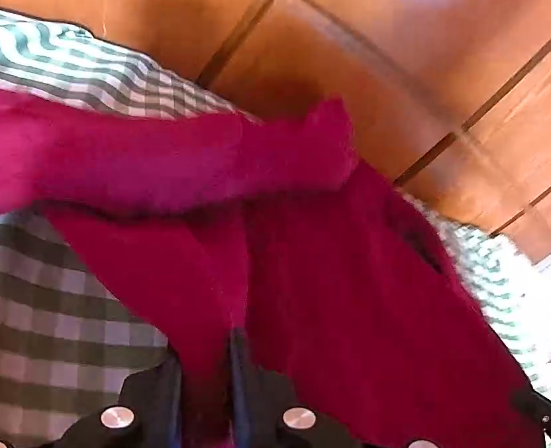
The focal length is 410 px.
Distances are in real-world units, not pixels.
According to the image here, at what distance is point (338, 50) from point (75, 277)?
39.5 centimetres

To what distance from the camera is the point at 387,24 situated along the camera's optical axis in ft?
1.422

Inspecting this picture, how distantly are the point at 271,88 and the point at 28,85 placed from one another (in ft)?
0.976

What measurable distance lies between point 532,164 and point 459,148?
0.697 feet

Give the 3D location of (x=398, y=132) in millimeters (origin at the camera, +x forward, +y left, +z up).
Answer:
(570, -185, 133)

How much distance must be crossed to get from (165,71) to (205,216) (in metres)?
0.307

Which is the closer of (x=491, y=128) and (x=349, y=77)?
(x=349, y=77)

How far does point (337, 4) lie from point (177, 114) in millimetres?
225

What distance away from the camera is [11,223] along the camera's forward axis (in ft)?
0.666

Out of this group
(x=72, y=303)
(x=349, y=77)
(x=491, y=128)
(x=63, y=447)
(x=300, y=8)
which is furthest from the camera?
(x=491, y=128)

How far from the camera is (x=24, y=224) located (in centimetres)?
20.9

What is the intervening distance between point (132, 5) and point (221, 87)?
0.487 ft

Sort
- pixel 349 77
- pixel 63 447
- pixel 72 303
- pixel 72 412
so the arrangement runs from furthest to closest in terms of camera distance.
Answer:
pixel 349 77 > pixel 72 303 > pixel 72 412 > pixel 63 447

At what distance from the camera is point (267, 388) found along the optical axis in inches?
3.45

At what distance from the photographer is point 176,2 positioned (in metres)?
0.382

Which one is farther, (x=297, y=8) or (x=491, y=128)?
(x=491, y=128)

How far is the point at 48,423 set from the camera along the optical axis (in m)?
0.158

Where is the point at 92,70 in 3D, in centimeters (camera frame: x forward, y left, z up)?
(33.3, 16.7, 14.7)

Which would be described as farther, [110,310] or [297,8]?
[297,8]

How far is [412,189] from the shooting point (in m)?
0.670

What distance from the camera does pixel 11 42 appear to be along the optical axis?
27.0cm

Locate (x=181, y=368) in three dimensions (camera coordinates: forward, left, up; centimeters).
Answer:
(9.8, 2.4, -3.7)

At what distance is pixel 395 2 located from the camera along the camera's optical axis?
412 millimetres
